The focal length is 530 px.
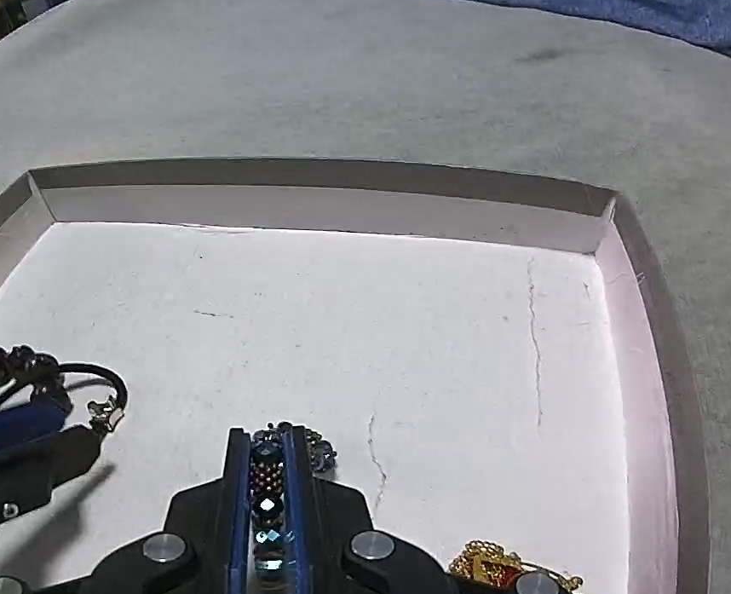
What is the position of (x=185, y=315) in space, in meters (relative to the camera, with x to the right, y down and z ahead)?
(-0.072, 0.007, 0.203)

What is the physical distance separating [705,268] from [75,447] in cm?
28.7

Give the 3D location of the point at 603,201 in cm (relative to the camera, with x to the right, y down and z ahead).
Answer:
(10.0, -3.9, 20.0)

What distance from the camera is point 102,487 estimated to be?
149 millimetres

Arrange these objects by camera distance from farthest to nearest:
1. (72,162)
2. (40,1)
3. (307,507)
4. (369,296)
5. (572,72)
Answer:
1. (40,1)
2. (572,72)
3. (72,162)
4. (369,296)
5. (307,507)

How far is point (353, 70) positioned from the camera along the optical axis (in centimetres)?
38.8

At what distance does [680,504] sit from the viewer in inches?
4.69

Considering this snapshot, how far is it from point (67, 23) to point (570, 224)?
63.1 cm

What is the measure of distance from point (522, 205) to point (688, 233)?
0.390 feet

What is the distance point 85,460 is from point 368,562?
0.12 m

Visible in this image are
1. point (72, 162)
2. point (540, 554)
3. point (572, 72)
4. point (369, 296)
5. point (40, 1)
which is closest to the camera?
point (540, 554)

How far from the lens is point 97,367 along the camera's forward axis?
0.588 ft

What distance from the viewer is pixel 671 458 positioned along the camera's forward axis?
131 millimetres

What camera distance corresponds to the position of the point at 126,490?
149mm

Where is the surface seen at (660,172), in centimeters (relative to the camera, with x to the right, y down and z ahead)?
(19.1, -7.8, 28.9)

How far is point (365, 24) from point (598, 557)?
508 mm

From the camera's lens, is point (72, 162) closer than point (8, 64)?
Yes

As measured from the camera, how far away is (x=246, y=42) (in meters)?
0.46

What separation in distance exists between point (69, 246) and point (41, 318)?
0.165 ft

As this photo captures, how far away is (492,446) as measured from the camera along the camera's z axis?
16.1 cm

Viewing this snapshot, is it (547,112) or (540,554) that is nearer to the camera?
(540,554)

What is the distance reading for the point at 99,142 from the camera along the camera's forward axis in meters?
0.33

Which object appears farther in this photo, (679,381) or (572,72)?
(572,72)
